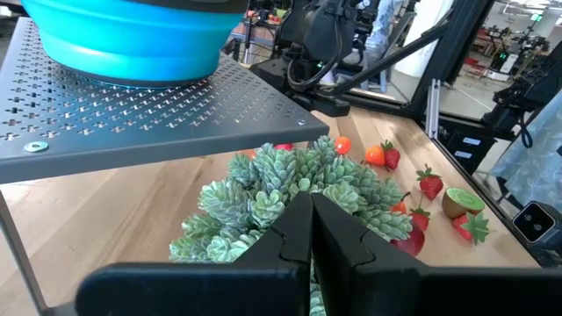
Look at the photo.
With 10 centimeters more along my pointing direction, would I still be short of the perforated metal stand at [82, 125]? no
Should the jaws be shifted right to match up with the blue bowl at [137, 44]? no
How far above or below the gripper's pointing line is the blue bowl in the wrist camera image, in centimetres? 6.5 centimeters up in the tool frame.
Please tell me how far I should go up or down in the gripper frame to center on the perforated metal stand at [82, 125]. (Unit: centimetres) Nudge it 1.6 centimeters up.
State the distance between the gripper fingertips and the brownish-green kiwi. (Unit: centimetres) 39.4 centimeters in a straight line.
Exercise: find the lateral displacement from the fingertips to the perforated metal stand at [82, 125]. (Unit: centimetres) About 13.5 centimeters to the left.
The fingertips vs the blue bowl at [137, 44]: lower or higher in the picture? The fingertips are lower in the picture.
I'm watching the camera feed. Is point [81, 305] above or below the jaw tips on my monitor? Point [81, 305] appears below the jaw tips in the picture.
